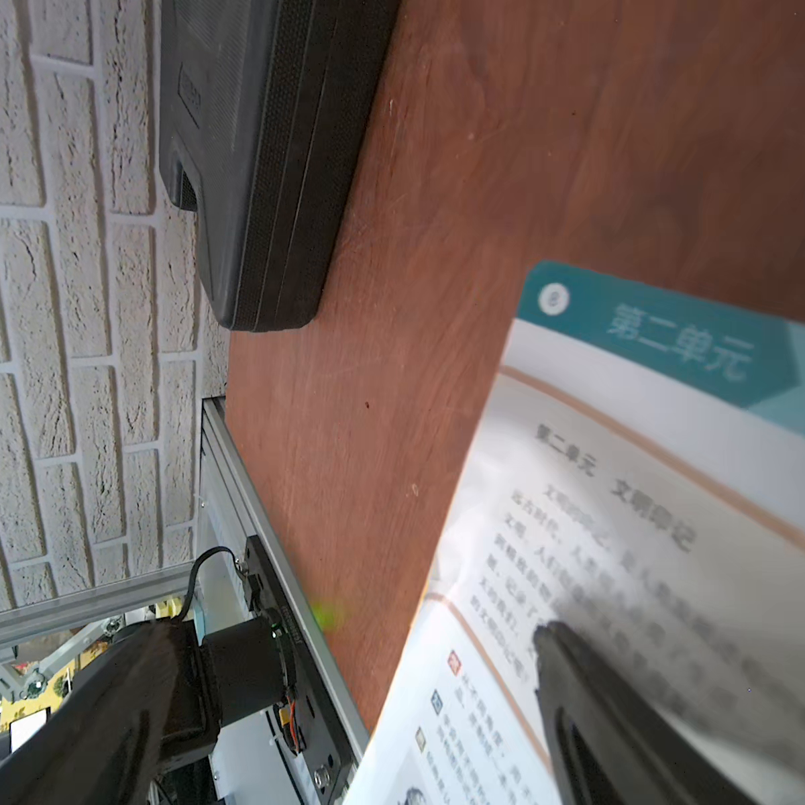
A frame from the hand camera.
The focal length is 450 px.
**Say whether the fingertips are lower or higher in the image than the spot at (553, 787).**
higher

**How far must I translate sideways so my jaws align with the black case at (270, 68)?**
left by 4.0 cm

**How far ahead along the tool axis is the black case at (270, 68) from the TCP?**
17.2 cm

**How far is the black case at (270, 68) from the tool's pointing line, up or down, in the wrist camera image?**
up by 11.9 cm

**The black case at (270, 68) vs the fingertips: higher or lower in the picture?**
higher

